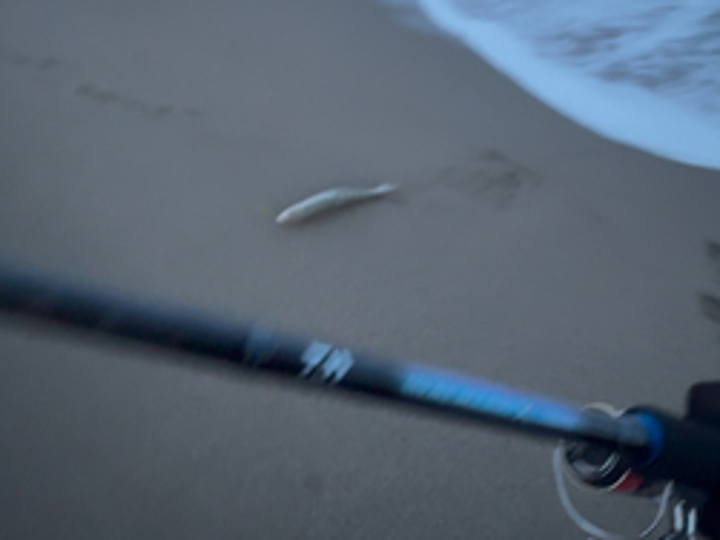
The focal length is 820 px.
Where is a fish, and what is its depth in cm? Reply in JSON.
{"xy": [331, 202], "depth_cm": 230.2}
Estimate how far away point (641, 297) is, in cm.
236.3
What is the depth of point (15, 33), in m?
2.245
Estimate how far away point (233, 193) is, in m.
2.254
